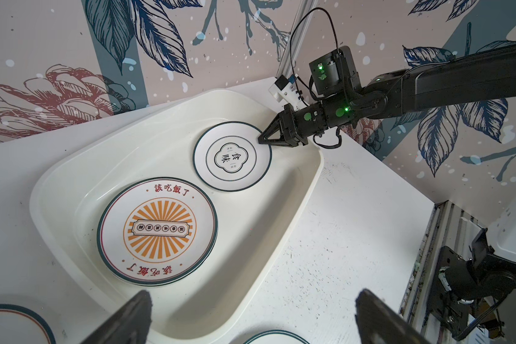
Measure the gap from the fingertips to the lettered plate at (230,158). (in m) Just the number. 0.424
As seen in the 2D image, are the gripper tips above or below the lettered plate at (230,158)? below
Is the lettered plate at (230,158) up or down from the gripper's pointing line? down
